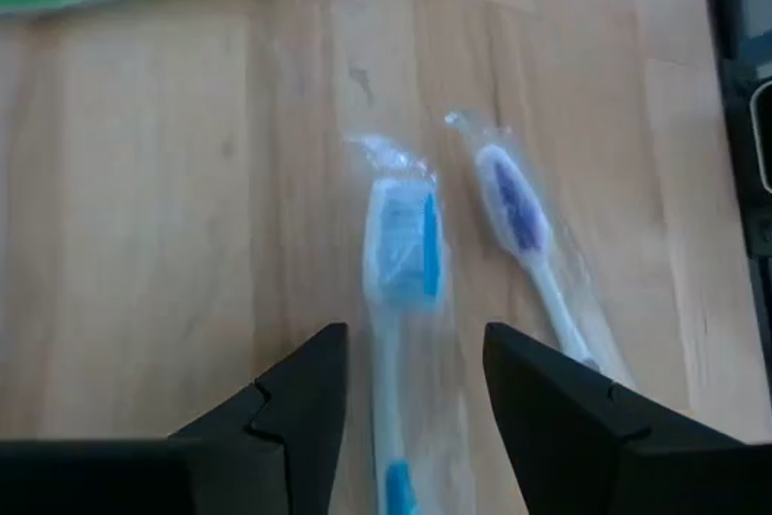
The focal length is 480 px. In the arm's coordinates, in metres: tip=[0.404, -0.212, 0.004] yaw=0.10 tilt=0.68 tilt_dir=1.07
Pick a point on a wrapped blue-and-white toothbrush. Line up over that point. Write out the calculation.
Wrapped blue-and-white toothbrush: at (401, 281)
Where the gripper would land: (402, 339)
Offset right in the image ≈ -0.002 m
Offset up in the image ≈ 0.014 m
Image right, in the arm's axes = (cos(yaw), sin(yaw)) = (cos(0.10), sin(0.10)) = (0.995, 0.100)
Image up, in the arm's axes = (-sin(yaw), cos(yaw)) = (-0.100, 0.995)
Move = offset right * image right + offset up * image up = -0.002 * (0.995, 0.100) + 0.014 * (-0.100, 0.995) = (-0.003, 0.014) m
New position = tip + move = (0.404, -0.212) + (-0.003, 0.014) = (0.401, -0.198) m
Length of the move = sqrt((-0.003)^2 + 0.014^2) = 0.014 m
Lined up to begin with (within 0.02 m)? 0.014 < 0.02, so yes
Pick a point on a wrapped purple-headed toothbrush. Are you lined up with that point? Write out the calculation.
Wrapped purple-headed toothbrush: at (519, 221)
Where the gripper would land: (402, 339)
Offset right in the image ≈ 0.034 m
Offset up in the image ≈ 0.032 m
Image right, in the arm's axes = (cos(yaw), sin(yaw)) = (cos(0.10), sin(0.10)) = (0.995, 0.100)
Image up, in the arm's axes = (-sin(yaw), cos(yaw)) = (-0.100, 0.995)
Move = offset right * image right + offset up * image up = 0.034 * (0.995, 0.100) + 0.032 * (-0.100, 0.995) = (0.031, 0.035) m
New position = tip + move = (0.404, -0.212) + (0.031, 0.035) = (0.435, -0.177) m
Length of the move = sqrt(0.031^2 + 0.035^2) = 0.047 m
Lined up (within 0.02 m)? 0.047 >= 0.02, so no
